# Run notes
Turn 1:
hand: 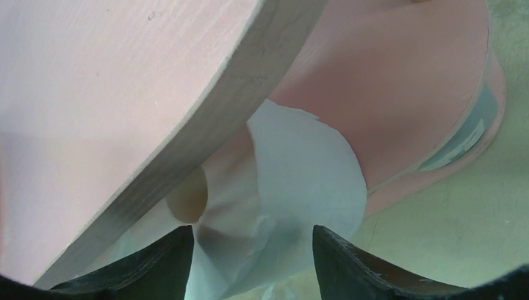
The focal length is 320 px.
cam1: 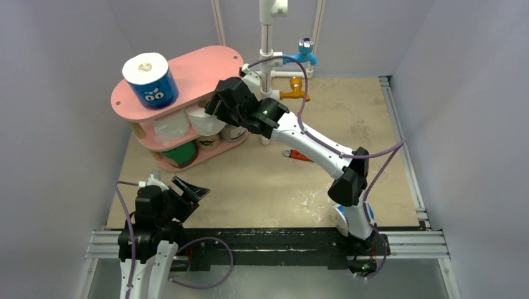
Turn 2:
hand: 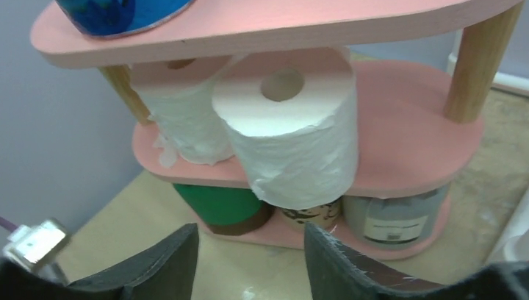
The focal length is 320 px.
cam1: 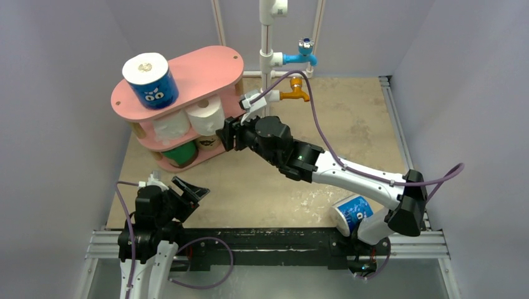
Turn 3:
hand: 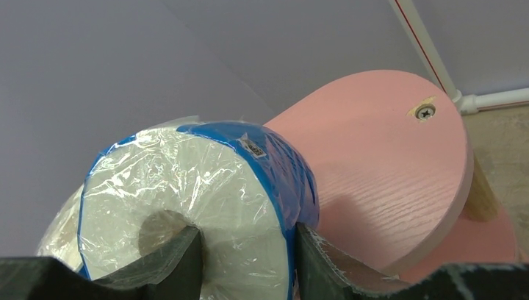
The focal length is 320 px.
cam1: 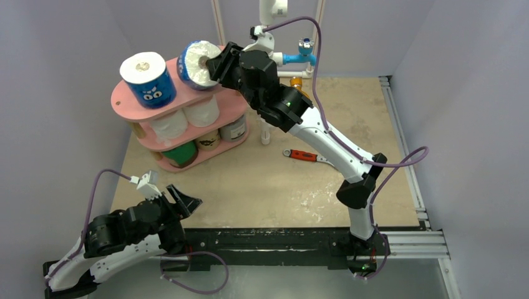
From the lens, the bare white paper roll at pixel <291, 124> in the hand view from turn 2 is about 8.5 in away.
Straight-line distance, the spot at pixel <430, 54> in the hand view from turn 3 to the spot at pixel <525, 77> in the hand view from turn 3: 6.2 in.
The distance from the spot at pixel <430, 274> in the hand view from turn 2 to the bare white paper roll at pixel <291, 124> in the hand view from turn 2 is 12.8 in.
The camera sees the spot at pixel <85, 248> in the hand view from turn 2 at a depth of 22.1 in.
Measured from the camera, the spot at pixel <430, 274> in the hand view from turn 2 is 16.1 in away.
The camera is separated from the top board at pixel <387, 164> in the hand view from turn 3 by 8.6 in.
